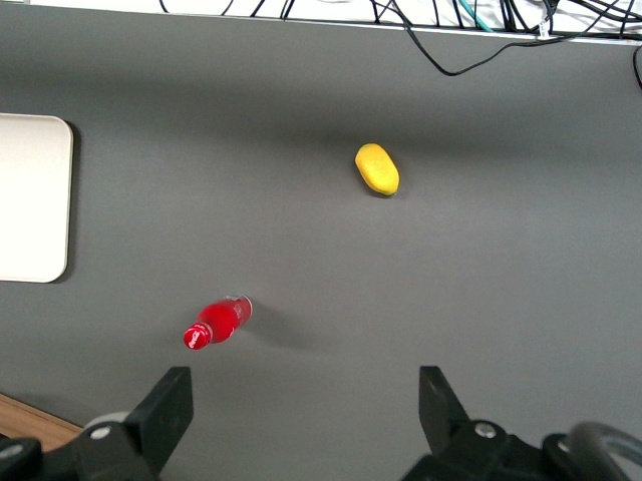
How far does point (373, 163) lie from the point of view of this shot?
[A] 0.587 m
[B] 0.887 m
A
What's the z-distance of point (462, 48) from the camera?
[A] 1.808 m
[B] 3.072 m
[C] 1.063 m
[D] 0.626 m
D
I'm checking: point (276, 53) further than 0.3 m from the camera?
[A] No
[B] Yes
B
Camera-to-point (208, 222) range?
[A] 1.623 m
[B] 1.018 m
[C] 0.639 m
C
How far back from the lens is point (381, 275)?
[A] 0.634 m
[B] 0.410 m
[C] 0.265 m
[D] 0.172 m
A
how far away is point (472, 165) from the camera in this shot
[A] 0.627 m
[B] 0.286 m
A
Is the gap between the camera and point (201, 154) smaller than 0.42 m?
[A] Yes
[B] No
B
